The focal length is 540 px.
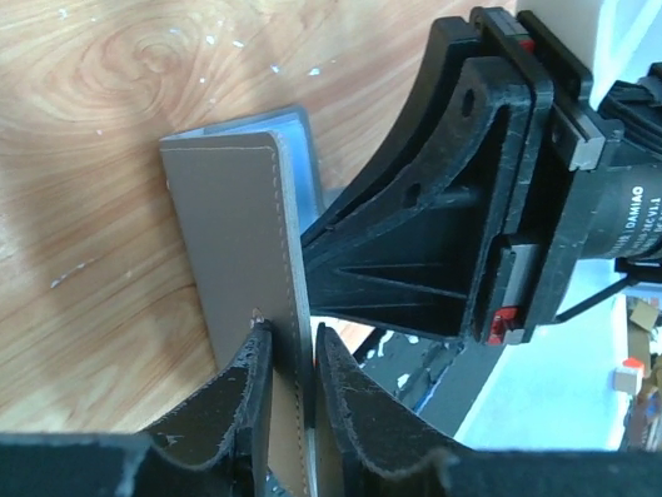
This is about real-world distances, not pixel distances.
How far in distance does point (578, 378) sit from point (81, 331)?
0.610m

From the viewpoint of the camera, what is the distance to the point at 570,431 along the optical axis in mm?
627

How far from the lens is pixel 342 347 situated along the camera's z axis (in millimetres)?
125

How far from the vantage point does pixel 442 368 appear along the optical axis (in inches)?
14.28

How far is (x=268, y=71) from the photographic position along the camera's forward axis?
22.7cm

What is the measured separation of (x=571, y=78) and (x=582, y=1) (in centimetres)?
1.9

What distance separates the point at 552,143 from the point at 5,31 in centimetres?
15.2

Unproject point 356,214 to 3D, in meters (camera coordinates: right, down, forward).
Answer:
(0.008, -0.011, 0.187)

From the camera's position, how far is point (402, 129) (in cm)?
18.6

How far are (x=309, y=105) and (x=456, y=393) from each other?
231 millimetres

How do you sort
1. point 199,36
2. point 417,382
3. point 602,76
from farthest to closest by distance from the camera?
point 417,382 > point 199,36 > point 602,76

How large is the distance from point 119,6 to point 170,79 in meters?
0.027

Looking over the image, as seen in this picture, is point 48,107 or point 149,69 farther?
point 149,69

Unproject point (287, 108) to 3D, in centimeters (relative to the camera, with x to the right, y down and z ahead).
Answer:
(-2.0, -6.1, 23.7)

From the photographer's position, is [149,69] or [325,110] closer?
[149,69]

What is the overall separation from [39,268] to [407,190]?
0.375ft

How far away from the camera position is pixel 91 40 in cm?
16.7

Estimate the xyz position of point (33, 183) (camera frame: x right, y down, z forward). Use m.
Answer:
(-0.087, -0.019, 0.154)

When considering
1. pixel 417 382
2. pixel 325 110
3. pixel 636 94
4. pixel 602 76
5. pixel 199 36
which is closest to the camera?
pixel 602 76

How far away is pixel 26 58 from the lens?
0.497 feet

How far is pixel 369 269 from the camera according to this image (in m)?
0.194

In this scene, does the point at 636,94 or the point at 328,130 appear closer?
the point at 636,94

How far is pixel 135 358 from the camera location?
0.183 meters
